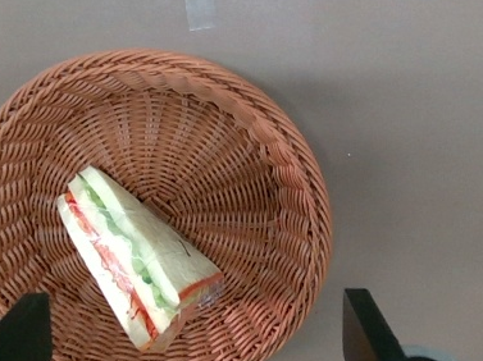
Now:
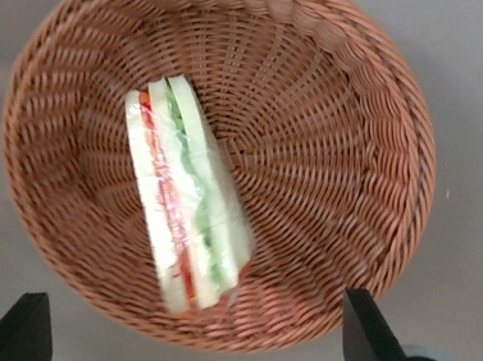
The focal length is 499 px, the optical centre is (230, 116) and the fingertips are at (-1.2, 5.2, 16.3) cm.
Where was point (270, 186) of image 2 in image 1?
[205, 218]
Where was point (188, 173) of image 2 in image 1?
[116, 235]
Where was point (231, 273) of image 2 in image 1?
[173, 294]
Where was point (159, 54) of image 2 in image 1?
[68, 158]
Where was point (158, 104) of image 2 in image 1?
[79, 195]
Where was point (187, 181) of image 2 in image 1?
[117, 241]
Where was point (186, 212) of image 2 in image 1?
[123, 264]
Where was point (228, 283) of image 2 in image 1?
[174, 303]
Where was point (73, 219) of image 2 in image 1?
[67, 323]
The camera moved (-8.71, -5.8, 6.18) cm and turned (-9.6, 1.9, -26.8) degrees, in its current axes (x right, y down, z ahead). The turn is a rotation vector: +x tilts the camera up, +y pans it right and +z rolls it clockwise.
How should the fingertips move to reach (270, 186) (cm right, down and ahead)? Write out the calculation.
Same point in image 1: (205, 218)
Lens distortion: small
With the camera's turn undone = (205, 218) rotated by (9.6, -1.9, 26.8) degrees = (166, 111)
Parallax in x = 166 − 270 = -104 px
Pixels from centre = 166 − 230 = -64 px
Depth = (focal length × move right − pixels from centre × move ahead) / parallax = (499 × (-8.71) − (-64) × 6.18) / (-104) = (-4346.29 − (-395.52)) / (-104) = -3950.77 / (-104) = 38.0 cm
Right of the camera = (x − centre x) × depth / focal length = (270 − 230) × 38.0 / 499 = 3.0 cm
Down from the camera = (y − centre y) × depth / focal length = (186 − 116) × 38.0 / 499 = 5.3 cm
From the fingertips = (right, down, depth) − fingertips = (3.0, 5.3, 38.0) − (-1.2, 5.2, 16.3) = (4.2, 0.1, 21.7) cm
Is that point where the fingertips would close? no
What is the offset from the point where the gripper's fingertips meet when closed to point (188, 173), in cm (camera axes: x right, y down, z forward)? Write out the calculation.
Same point in image 1: (116, 235)
Lens distortion: small
With the camera's turn undone = (116, 235) rotated by (9.6, -1.9, 26.8) degrees = (79, 86)
Parallax in x = 79 − 188 = -109 px
Pixels from centre = 79 − 230 = -151 px
Depth = (focal length × move right − pixels from centre × move ahead) / parallax = (499 × (-8.71) − (-151) × 6.18) / (-109) = (-4346.29 − (-933.18)) / (-109) = -3413.11 / (-109) = 31.3 cm
Right of the camera = (x − centre x) × depth / focal length = (188 − 230) × 31.3 / 499 = -2.6 cm
Down from the camera = (y − centre y) × depth / focal length = (173 − 116) × 31.3 / 499 = 3.6 cm
From the fingertips = (right, down, depth) − fingertips = (-2.6, 3.6, 31.3) − (-1.2, 5.2, 16.3) = (-1.4, -1.6, 15.0) cm
Is that point where the fingertips would close? no
